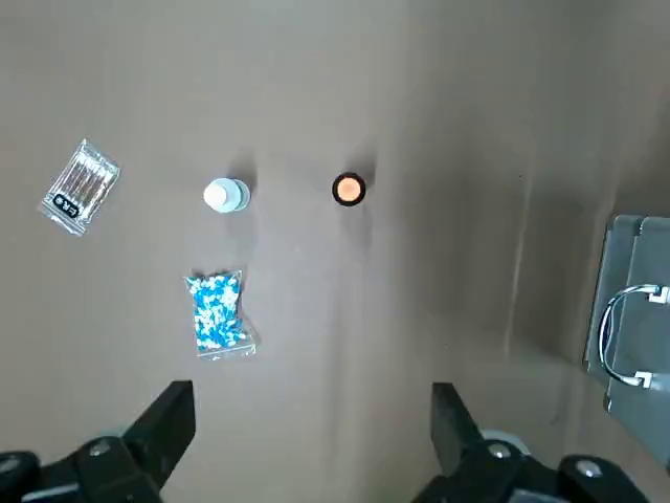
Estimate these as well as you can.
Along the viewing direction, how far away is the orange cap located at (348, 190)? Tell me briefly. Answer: It's 0.506 m away.
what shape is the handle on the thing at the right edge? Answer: a curved, d-like loop
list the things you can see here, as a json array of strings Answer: ["silver foil packet", "small bottle with a white cap", "round black item with an orange top", "clear bag of blue and white pieces", "grey case with a metal handle", "black gripper fingers"]
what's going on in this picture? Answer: a black gripper is held over a plain greyish surface with a few small items spread out on it and part of a grey case with a shiny handle at the right.
